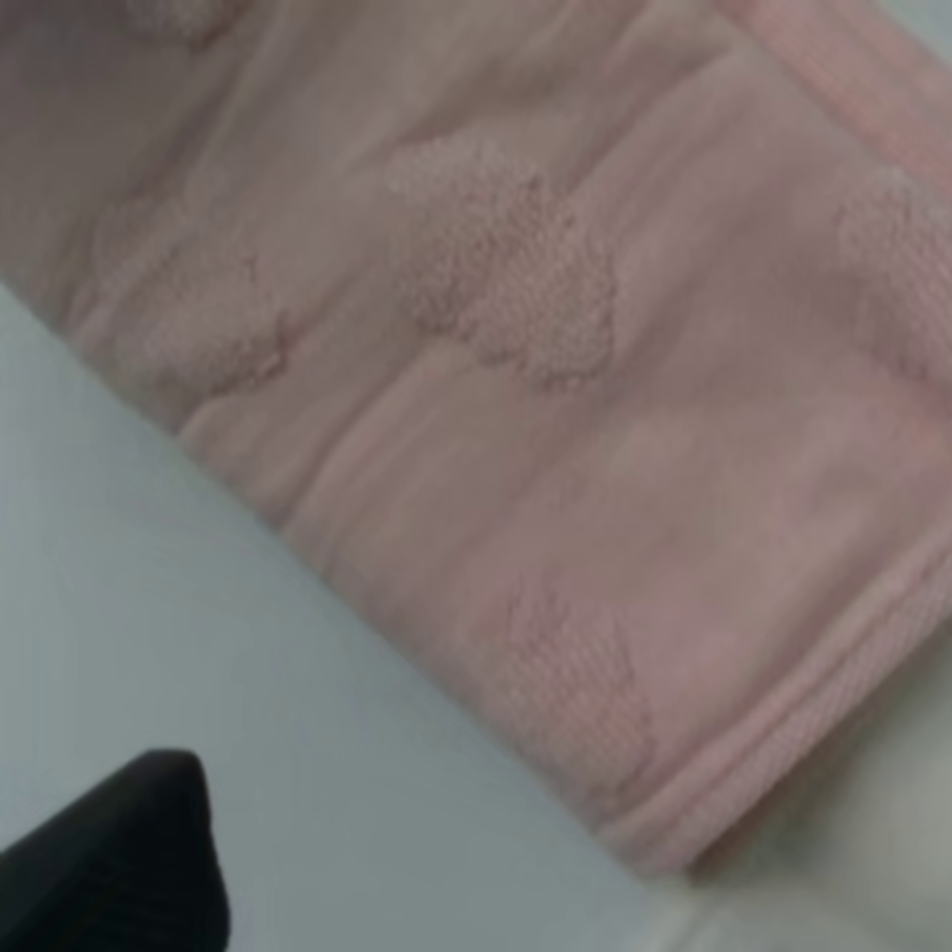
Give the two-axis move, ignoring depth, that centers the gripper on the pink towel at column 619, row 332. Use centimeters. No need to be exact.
1 centimetre left, 3 centimetres up

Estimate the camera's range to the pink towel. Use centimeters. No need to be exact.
17 centimetres

